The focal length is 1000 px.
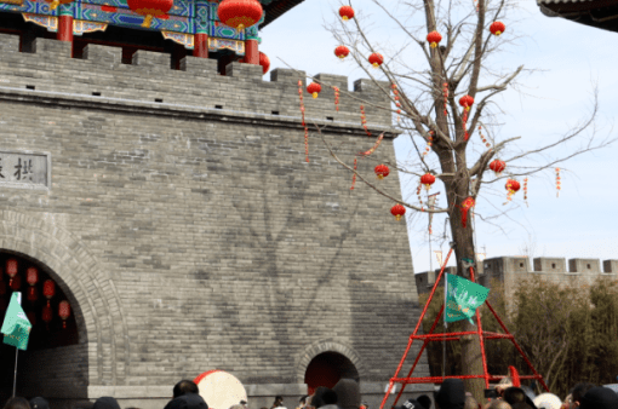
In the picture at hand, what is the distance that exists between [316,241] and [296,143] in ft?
4.79

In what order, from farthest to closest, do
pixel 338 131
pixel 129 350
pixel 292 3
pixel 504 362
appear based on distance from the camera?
pixel 504 362 → pixel 292 3 → pixel 338 131 → pixel 129 350

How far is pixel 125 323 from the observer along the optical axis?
1253cm

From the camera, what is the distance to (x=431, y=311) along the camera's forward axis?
73.9ft

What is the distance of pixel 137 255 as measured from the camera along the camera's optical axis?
1281cm

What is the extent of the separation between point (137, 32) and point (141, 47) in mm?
477

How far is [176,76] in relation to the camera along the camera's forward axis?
13.8 meters

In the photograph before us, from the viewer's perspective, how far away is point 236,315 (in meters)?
13.2

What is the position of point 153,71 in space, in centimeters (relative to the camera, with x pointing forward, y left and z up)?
(1359, 216, 183)

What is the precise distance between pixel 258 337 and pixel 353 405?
25.5ft

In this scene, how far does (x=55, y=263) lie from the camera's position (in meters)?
12.3

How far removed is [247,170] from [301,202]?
90cm

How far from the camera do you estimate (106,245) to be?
12.6 metres

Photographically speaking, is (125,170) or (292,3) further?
(292,3)

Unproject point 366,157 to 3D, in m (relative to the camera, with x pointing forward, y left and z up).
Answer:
(14.86, -0.84, 0.69)

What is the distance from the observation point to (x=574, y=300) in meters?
29.0

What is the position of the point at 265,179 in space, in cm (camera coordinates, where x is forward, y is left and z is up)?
(1394, 61, 35)

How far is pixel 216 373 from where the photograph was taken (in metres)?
12.2

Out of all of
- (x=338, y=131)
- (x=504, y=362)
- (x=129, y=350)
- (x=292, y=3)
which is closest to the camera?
(x=129, y=350)

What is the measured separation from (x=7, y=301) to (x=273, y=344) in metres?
3.80

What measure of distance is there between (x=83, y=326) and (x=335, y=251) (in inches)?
148

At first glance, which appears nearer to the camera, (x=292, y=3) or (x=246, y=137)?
(x=246, y=137)

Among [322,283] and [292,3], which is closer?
[322,283]
